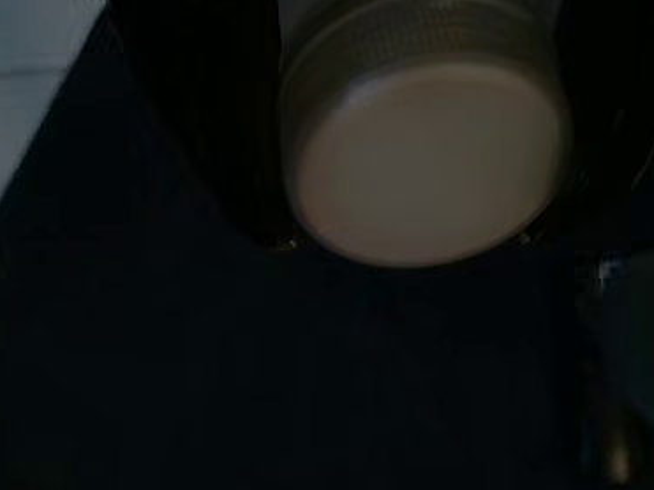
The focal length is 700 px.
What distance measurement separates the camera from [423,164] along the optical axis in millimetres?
77

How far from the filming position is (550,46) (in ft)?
0.256

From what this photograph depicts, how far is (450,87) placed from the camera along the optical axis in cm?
7.1

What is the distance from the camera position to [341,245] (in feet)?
0.282

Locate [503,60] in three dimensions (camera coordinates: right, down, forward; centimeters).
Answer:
(1.8, -1.8, 7.1)

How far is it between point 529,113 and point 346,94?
20 mm

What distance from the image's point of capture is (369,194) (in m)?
0.080

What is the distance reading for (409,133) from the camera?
0.242 feet

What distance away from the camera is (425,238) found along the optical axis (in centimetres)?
8.4

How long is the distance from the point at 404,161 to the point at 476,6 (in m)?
0.017

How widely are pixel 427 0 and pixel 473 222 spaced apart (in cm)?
2.5

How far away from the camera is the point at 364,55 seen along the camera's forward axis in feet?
0.235

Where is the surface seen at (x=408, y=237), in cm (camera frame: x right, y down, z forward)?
(1.0, -0.1, 8.3)

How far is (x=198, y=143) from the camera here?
0.256 ft

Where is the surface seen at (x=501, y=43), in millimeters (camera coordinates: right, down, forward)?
(18, -20, 72)
